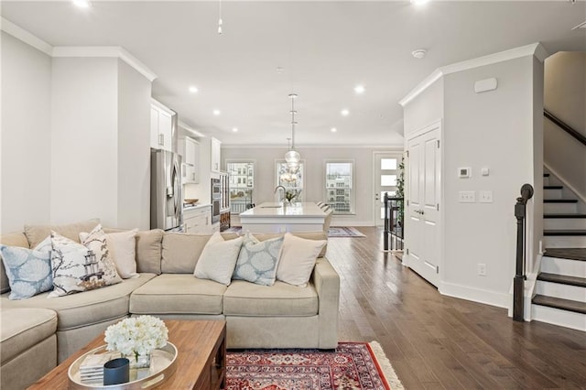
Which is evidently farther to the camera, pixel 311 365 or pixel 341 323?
pixel 341 323

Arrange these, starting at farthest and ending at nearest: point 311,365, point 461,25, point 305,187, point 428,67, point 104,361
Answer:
point 305,187
point 428,67
point 461,25
point 311,365
point 104,361

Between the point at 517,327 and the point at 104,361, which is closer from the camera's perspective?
the point at 104,361

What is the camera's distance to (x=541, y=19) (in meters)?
3.03

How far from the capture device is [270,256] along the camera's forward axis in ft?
9.50

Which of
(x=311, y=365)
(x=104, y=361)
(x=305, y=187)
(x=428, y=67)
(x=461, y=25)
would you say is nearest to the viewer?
(x=104, y=361)

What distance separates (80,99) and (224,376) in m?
3.24

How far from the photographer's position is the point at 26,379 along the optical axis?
202 centimetres

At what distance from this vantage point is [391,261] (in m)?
6.03

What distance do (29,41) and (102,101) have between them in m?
0.79

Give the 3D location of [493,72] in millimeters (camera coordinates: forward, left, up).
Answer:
(3881, -2276, 1384)

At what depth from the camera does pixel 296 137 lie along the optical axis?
991cm

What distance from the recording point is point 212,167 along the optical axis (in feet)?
28.6

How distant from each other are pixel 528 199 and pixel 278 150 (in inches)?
337

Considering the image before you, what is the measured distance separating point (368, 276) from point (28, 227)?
4.07 meters

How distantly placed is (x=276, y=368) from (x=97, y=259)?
1662mm

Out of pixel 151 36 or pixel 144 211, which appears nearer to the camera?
pixel 151 36

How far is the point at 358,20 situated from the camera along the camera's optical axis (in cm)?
303

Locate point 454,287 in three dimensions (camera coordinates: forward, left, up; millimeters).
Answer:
(4141, -1953, -1112)

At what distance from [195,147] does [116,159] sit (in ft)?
14.5

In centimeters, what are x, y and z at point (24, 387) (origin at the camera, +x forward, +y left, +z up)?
(200, 156, -112)

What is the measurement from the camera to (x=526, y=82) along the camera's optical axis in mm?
3650

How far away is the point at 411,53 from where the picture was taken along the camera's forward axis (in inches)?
148
